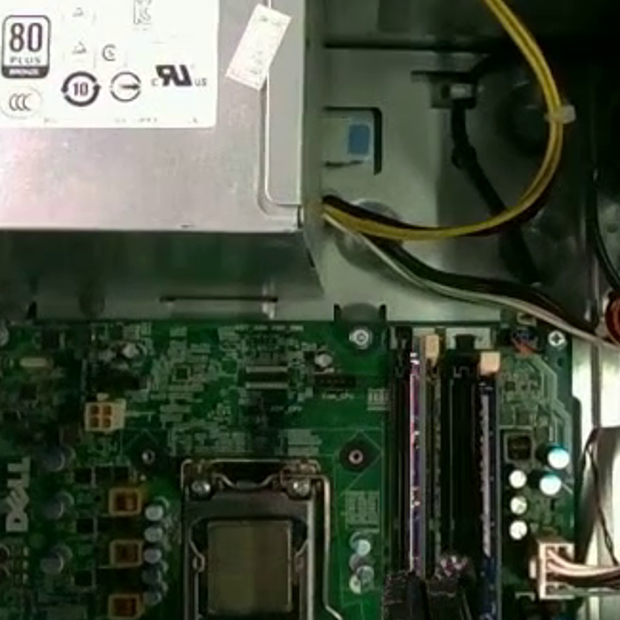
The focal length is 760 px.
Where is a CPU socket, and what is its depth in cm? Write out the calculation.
Position in the image: (254, 516)
Opposite edges: (186, 556), (321, 556)
Span in the image = 321 − 186 = 135 px
Actual span ≈ 4.8 cm
Depth = focal length × actual span / span in the image = 760 × 4.8 / 135 = 27.0 cm
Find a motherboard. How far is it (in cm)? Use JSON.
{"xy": [157, 502], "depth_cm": 26.6}
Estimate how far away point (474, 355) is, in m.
0.271
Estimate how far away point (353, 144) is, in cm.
29.5
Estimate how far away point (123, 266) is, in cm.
19.4
